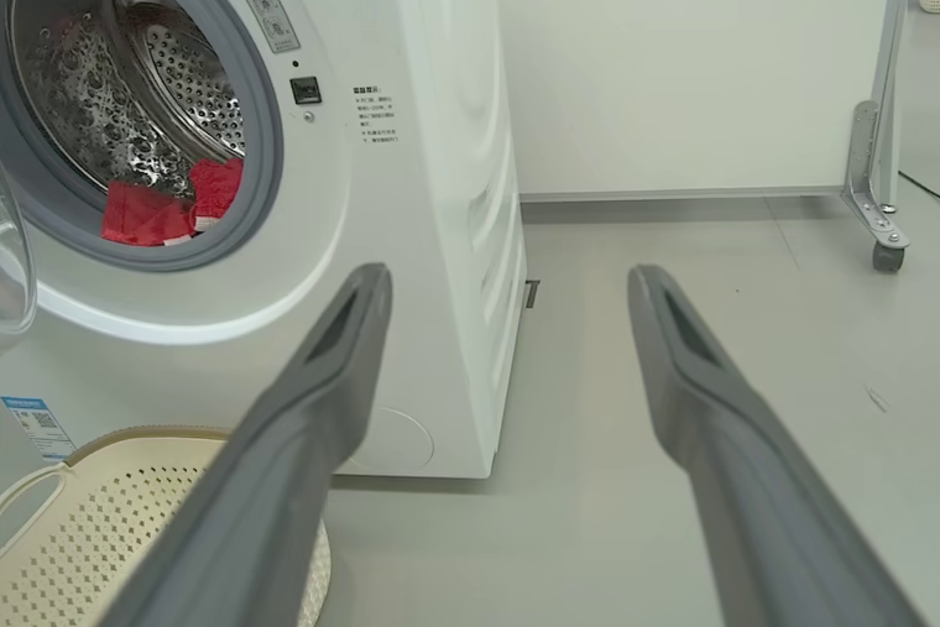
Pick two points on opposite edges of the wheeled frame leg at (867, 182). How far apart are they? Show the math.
True size ≈ 25.2 cm
Opposite edges: (853, 118), (887, 271)
Size in pixels = √((887 − 853)² + (271 − 118)²) = 157 px
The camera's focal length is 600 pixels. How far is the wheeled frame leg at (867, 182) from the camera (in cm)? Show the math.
Distance = focal length × true size / size in pixels = 600 × 25.2 / 157 = 96.3 cm
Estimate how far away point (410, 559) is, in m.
0.606
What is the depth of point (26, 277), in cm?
43.9
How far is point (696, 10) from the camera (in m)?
0.923
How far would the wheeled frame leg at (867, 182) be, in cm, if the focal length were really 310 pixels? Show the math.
Distance = focal length × true size / size in pixels = 310 × 25.2 / 157 = 49.8 cm
